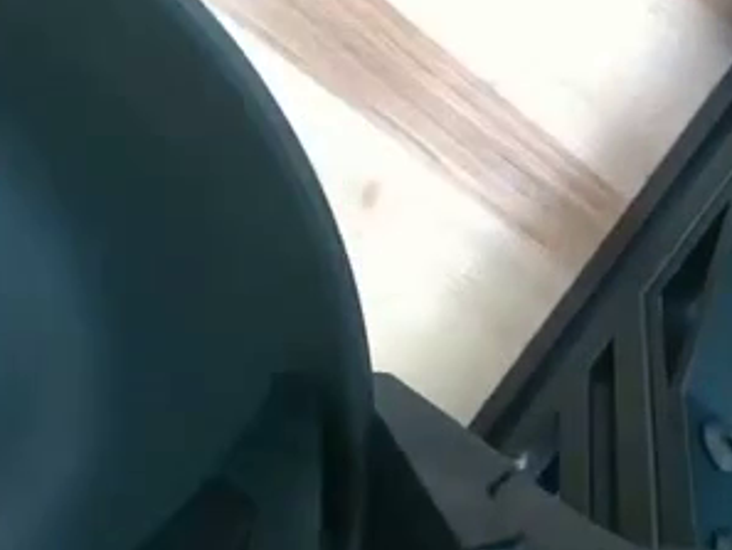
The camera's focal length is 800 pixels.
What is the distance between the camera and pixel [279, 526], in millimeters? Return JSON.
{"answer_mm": 66}

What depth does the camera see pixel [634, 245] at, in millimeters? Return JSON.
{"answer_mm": 178}

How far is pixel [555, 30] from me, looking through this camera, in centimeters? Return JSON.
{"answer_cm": 16.8}

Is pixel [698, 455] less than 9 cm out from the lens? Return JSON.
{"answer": false}

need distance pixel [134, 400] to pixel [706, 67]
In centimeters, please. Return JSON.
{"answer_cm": 13.9}

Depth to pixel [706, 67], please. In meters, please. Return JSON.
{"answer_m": 0.183}

